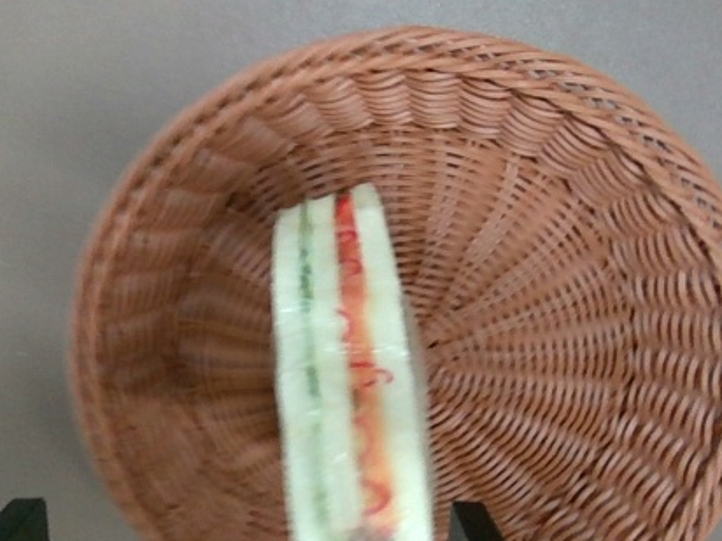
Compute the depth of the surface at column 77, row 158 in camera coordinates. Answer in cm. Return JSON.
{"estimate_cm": 32}
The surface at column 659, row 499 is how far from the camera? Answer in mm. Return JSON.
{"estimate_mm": 307}
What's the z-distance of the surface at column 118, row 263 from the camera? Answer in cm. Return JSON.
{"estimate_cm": 29}
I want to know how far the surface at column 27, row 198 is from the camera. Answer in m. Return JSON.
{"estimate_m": 0.33}
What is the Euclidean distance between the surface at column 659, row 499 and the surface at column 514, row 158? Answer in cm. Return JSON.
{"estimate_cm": 16}
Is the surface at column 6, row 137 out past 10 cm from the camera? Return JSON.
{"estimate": true}
